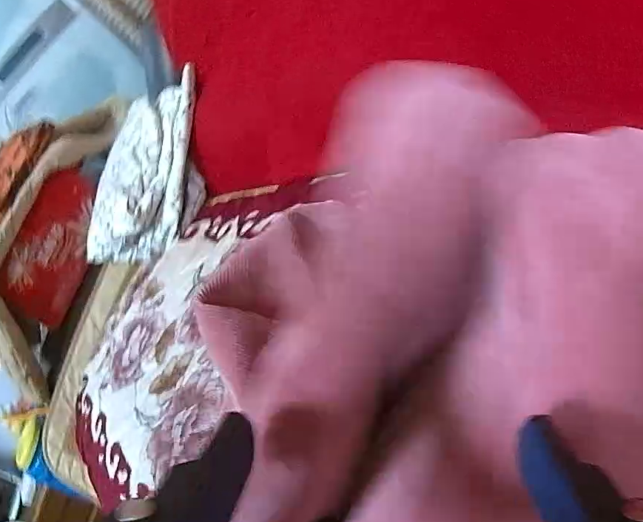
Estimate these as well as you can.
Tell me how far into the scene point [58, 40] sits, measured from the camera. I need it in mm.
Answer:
1031
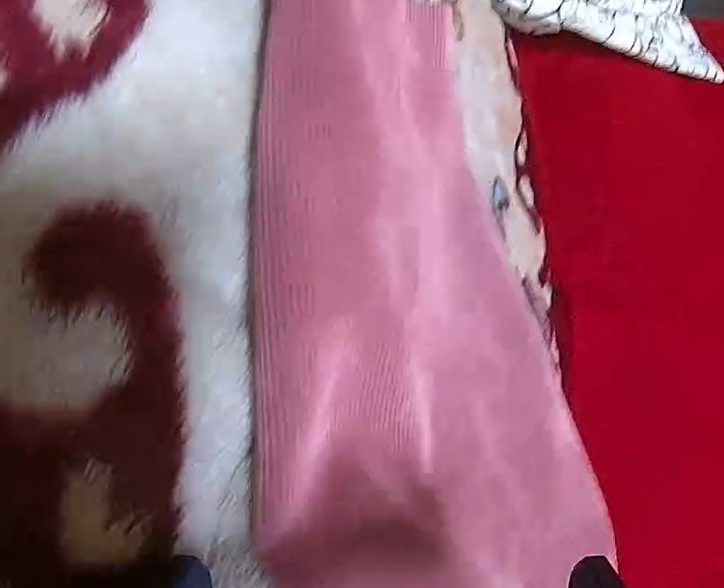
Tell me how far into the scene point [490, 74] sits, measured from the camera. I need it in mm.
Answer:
336
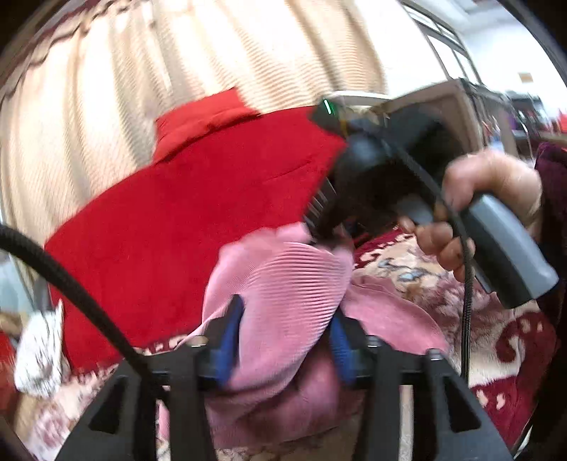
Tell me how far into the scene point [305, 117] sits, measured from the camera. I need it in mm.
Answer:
670
